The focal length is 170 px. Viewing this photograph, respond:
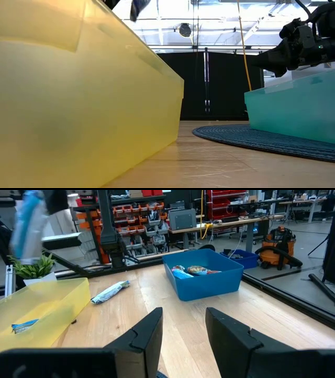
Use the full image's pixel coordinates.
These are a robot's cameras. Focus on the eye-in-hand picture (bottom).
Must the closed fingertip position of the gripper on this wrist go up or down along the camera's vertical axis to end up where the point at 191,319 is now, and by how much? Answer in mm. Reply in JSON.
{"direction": "down", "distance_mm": 60}

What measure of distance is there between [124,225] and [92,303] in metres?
1.76

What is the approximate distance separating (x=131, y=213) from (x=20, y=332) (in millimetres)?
1936

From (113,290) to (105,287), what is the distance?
95mm

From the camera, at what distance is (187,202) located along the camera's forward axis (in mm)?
3497

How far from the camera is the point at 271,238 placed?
7.959 feet

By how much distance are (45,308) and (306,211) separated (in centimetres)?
623.4

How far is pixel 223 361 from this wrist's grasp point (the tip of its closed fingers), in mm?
37

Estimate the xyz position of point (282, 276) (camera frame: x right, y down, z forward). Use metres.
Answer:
(1.529, -0.111, 2.243)

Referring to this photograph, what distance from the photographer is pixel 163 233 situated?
2.12m

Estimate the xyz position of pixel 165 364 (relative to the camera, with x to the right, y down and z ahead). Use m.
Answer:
(-0.003, 0.132, 0.279)

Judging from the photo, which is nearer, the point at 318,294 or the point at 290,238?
the point at 318,294

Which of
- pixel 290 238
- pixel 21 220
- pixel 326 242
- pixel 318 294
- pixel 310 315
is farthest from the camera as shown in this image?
pixel 326 242

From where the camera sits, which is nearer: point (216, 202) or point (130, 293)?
point (130, 293)

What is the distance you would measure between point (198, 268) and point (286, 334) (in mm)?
336

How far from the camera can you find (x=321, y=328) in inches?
11.99

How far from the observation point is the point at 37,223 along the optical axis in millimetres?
287

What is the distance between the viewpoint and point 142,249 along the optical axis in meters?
2.16

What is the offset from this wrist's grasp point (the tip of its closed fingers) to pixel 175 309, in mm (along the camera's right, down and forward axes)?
(9, 42, 318)

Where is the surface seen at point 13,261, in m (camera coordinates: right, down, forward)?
(-0.503, -0.077, 0.552)

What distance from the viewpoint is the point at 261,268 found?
8.408ft

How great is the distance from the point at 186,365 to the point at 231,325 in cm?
22.3

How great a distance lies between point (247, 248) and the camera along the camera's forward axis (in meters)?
2.95

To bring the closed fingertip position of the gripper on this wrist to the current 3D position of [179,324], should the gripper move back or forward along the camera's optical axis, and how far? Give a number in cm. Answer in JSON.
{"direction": "forward", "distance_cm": 26.1}

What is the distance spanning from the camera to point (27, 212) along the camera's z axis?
284 millimetres

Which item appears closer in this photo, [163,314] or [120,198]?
[163,314]

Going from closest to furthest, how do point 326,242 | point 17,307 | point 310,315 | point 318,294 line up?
point 310,315 < point 17,307 < point 318,294 < point 326,242
